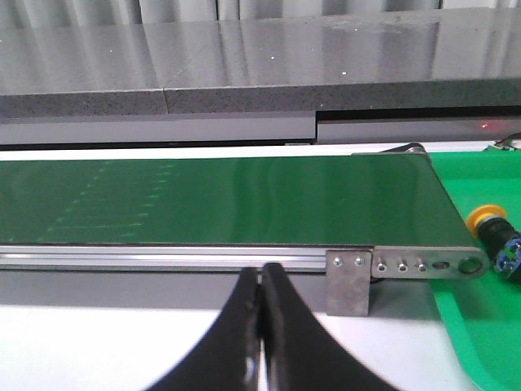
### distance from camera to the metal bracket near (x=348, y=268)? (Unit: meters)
0.301 meters

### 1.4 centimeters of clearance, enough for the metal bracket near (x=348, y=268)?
No

